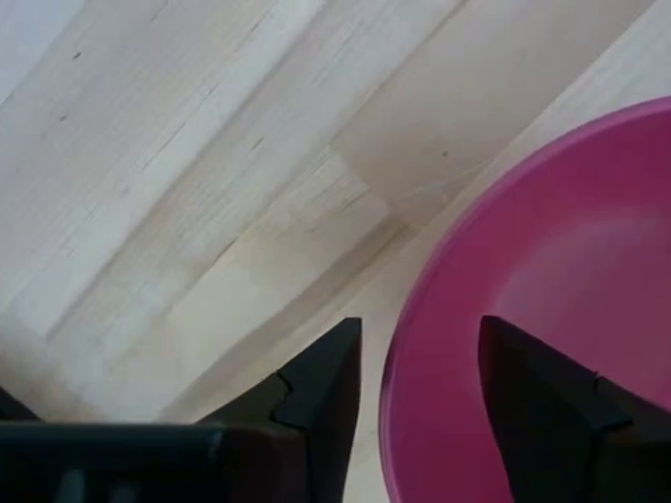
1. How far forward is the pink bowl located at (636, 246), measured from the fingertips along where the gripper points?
4.4 cm
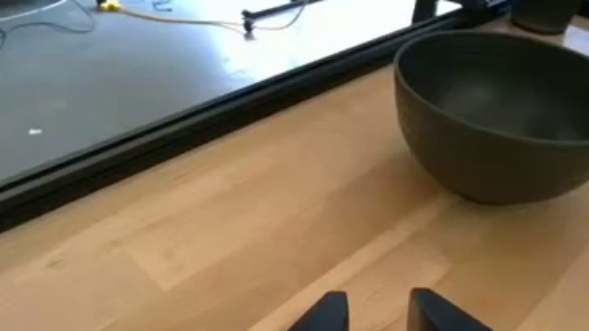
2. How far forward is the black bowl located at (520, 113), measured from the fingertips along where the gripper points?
29.8 cm
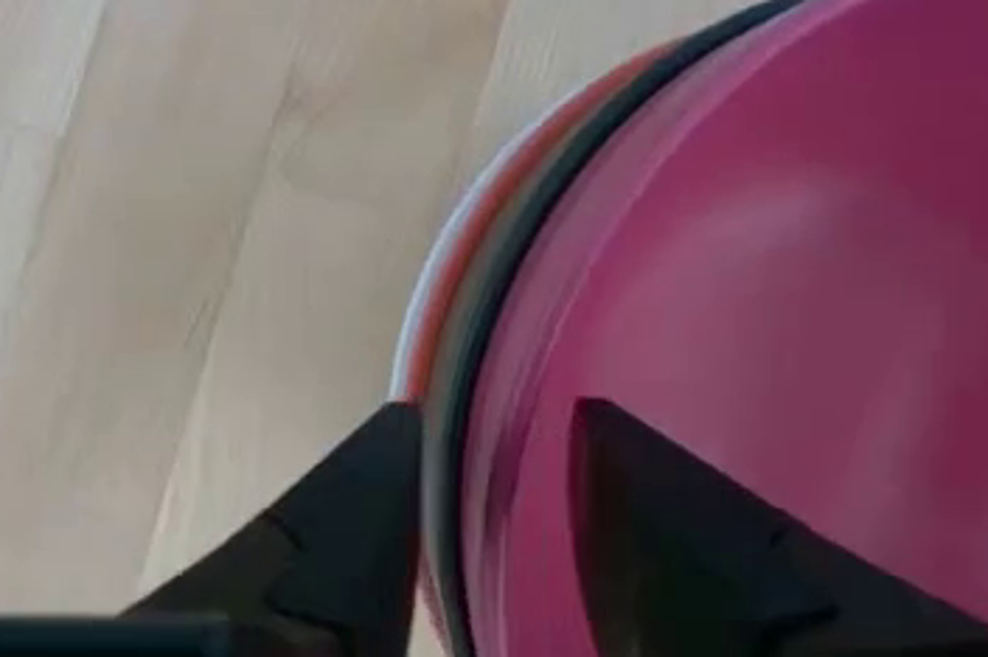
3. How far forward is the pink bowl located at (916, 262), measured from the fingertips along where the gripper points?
5.9 cm
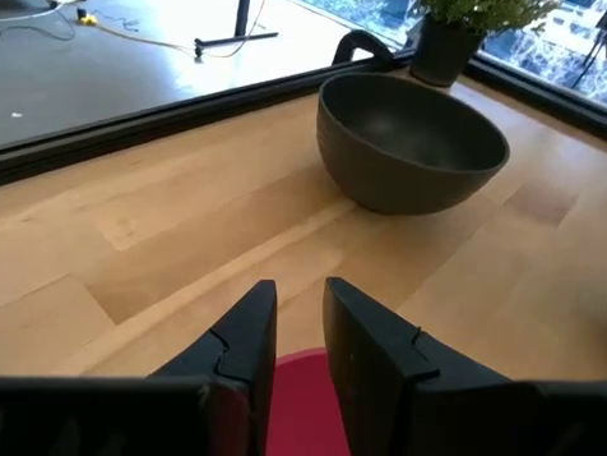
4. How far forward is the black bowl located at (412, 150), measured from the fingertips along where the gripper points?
29.6 cm
